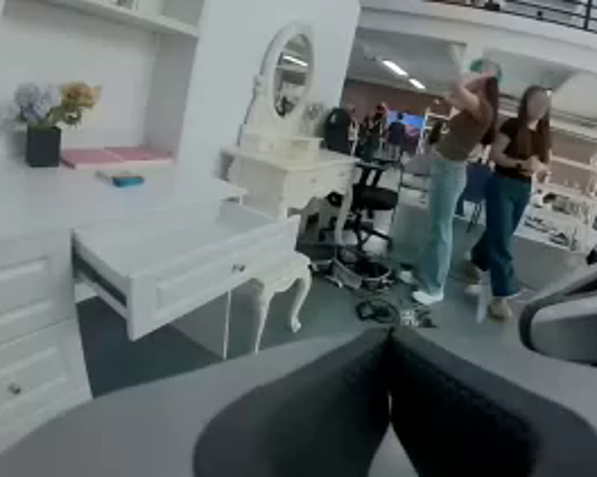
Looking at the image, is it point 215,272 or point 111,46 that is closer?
point 215,272

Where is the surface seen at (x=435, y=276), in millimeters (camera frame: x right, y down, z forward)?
(900, 283, 2178)

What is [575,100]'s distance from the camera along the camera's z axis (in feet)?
14.055

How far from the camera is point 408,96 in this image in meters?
5.450

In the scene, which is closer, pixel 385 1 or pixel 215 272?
pixel 215 272

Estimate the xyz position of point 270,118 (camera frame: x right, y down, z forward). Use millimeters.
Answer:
(-195, -735, 2057)

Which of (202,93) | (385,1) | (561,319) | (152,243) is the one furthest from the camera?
(385,1)

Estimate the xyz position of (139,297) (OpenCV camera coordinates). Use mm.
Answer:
(-305, 117, 662)

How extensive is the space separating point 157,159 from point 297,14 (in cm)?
137.8

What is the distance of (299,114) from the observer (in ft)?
7.608

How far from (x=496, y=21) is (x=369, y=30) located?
72.50 inches

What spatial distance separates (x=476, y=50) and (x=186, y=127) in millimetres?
3907

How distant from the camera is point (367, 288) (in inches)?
87.39

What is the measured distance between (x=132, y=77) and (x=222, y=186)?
61.4 centimetres

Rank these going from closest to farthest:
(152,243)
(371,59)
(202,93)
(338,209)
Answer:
(152,243) < (202,93) < (338,209) < (371,59)

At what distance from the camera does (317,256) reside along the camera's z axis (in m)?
2.340

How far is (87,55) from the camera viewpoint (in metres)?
1.080

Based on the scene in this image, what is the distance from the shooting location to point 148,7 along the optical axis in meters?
1.167

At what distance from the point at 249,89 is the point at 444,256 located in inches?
64.41

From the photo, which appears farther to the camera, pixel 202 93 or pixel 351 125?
pixel 351 125

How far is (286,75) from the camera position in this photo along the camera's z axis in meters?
2.128

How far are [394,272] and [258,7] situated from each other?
1941 millimetres

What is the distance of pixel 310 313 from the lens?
1.905m
